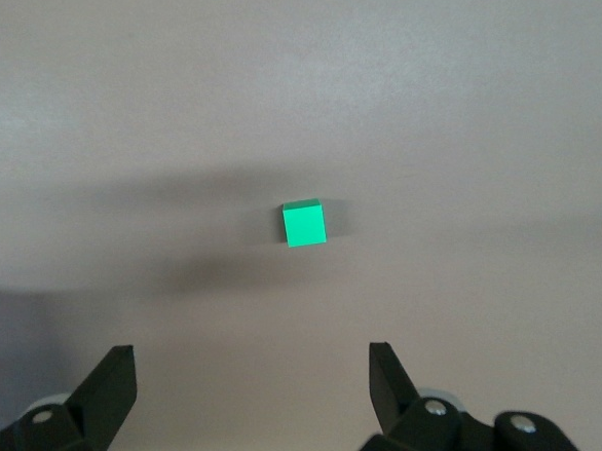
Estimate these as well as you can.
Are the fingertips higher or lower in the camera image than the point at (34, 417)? higher
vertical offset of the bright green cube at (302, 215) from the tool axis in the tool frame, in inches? up 1.1 inches
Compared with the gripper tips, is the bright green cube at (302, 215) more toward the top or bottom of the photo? top
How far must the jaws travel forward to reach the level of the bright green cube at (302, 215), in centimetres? 20.2 centimetres
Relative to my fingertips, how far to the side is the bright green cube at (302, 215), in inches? right 1.3 inches
